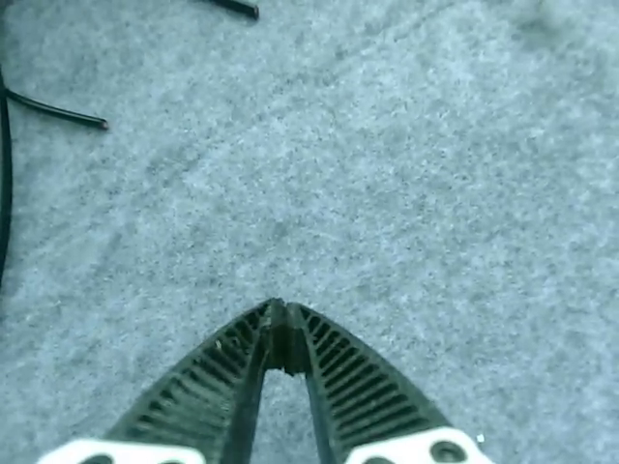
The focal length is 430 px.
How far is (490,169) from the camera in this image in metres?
0.151

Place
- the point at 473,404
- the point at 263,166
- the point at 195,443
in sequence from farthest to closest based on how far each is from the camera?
the point at 263,166 > the point at 473,404 > the point at 195,443

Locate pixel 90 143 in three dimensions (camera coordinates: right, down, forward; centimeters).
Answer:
(-8.9, -3.4, 16.9)

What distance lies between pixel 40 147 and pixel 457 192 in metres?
0.160

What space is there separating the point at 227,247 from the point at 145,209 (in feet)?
0.115

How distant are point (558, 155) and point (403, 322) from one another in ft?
0.257

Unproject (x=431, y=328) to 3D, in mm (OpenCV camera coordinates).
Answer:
(36, 31, 141)

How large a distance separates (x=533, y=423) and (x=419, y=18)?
147 millimetres

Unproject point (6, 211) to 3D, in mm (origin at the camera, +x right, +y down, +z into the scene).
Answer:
(-116, -8, 161)

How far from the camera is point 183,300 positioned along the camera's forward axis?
0.494 feet

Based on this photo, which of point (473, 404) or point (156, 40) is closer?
point (473, 404)

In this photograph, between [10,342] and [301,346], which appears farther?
[10,342]

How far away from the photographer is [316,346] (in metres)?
0.107

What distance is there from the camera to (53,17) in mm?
187

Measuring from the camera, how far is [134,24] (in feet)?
0.595

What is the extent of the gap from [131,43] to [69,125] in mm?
41

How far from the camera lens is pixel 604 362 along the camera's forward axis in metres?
0.134

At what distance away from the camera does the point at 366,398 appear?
0.090 meters

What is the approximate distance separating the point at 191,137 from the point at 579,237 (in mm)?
141

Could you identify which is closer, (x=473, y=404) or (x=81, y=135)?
(x=473, y=404)

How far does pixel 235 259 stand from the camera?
15.2 cm

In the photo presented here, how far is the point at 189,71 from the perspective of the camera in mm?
173

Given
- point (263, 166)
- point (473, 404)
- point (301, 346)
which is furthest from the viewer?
point (263, 166)
